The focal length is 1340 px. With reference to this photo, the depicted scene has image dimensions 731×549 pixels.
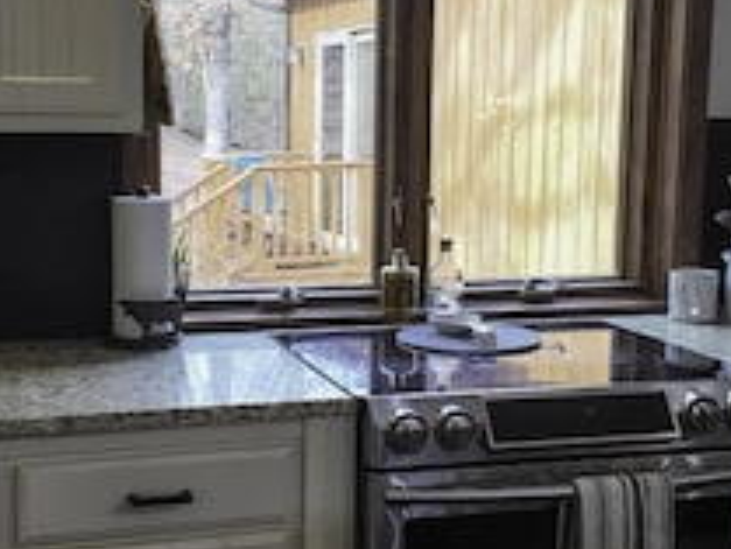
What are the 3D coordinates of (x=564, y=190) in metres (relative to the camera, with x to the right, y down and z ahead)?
(0.49, -0.21, 3.40)

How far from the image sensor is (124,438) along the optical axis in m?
2.23

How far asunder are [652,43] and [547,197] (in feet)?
1.47

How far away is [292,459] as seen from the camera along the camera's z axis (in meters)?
2.34

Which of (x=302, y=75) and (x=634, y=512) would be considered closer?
(x=634, y=512)

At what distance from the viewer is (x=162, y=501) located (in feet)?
7.39

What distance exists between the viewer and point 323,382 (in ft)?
8.06

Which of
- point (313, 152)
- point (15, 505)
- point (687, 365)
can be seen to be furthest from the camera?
point (313, 152)

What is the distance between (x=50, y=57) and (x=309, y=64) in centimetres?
80

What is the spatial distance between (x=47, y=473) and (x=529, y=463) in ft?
2.75

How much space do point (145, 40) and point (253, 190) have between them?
548 mm

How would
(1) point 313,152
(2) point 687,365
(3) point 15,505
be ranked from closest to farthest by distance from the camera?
(3) point 15,505 → (2) point 687,365 → (1) point 313,152

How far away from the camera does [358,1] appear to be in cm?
314

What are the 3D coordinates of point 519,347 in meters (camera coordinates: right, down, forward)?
(0.31, 0.15, 2.79)

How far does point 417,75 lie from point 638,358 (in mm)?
855

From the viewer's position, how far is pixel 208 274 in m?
3.06

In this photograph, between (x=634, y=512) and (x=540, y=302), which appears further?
(x=540, y=302)

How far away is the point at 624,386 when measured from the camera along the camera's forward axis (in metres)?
2.47

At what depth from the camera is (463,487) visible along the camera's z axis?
235 centimetres

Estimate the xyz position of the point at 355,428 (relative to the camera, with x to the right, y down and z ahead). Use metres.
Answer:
(-0.02, 0.27, 2.37)

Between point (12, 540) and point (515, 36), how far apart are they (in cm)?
177

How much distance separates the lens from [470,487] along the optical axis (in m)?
2.35
